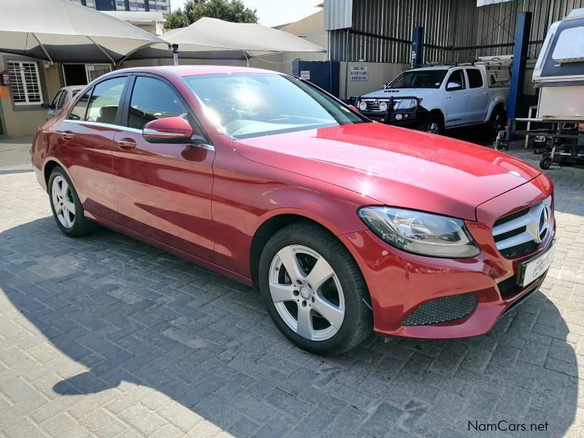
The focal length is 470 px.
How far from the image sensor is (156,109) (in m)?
3.69

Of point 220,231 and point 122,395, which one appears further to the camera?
point 220,231

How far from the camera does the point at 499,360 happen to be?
8.86ft

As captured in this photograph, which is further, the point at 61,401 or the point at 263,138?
the point at 263,138

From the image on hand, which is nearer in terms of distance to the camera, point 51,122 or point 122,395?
point 122,395

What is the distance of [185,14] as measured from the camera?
47406mm

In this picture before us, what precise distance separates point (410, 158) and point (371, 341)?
1150 millimetres

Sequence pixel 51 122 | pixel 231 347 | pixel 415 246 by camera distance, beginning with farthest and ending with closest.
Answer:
1. pixel 51 122
2. pixel 231 347
3. pixel 415 246

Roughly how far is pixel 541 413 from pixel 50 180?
4870 mm

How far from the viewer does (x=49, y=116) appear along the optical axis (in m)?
13.5

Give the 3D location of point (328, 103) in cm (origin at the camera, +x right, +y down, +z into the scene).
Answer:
(32, -101, 413)

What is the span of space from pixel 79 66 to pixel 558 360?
19.5 meters

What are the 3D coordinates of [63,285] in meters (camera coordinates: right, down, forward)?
(-1.86, 0.54, 3.87)

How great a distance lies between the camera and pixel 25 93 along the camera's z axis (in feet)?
54.3

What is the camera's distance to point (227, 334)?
307cm

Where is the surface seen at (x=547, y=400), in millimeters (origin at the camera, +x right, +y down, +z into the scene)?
(1276, 905, 2361)

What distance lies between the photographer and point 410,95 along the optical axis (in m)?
11.1

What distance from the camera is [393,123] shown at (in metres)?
10.5

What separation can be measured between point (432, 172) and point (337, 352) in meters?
1.12

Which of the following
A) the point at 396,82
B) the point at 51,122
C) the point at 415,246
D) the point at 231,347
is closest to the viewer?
the point at 415,246

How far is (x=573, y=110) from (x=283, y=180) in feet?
23.0

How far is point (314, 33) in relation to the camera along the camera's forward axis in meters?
29.5

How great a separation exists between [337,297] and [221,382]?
2.59 ft
